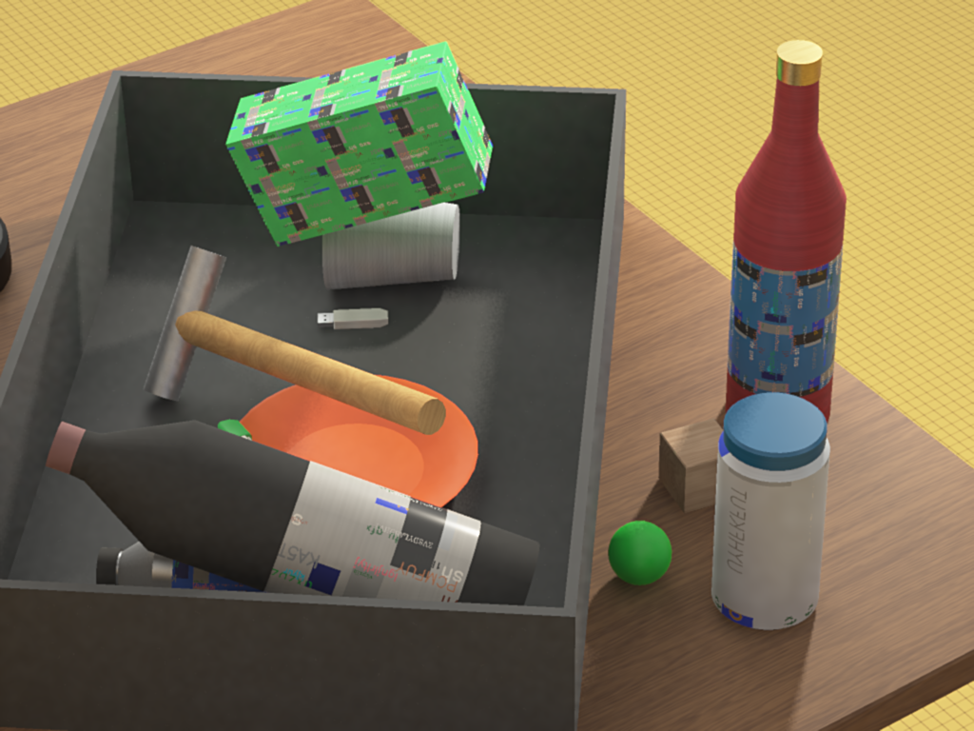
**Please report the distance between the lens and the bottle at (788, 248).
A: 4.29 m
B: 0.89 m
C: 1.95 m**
C

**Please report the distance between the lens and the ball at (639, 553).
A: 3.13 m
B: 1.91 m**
B

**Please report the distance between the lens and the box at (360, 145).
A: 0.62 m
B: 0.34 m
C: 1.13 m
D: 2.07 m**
D

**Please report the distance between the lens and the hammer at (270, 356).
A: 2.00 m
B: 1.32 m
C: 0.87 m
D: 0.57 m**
A

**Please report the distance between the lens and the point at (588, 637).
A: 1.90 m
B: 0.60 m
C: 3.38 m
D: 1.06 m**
A

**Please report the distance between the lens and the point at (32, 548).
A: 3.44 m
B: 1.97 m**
B

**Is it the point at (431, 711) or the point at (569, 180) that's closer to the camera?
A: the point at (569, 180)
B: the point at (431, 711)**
B

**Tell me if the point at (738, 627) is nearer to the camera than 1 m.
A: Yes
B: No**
B

